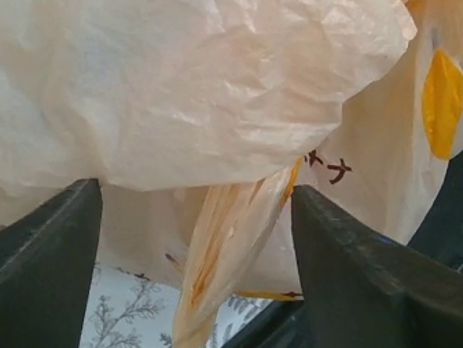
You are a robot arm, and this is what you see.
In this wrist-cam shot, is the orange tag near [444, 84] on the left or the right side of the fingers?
Right
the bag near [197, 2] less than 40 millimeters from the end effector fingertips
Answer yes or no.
No
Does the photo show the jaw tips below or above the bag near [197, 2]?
Below
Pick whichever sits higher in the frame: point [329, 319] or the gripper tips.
The gripper tips
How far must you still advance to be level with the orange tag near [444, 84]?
25 millimeters
